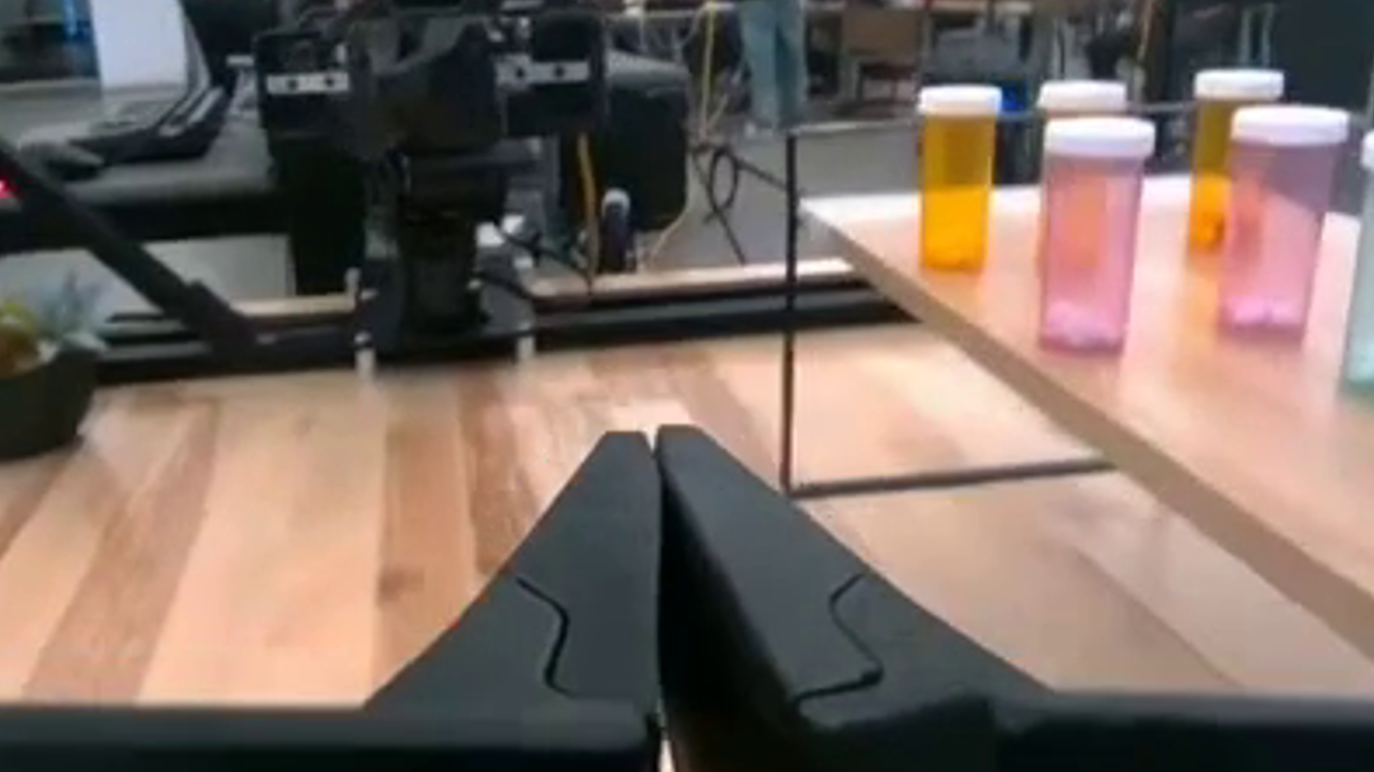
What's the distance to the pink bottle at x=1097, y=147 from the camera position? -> 29.5 cm.
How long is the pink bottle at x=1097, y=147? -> 6.3 cm.
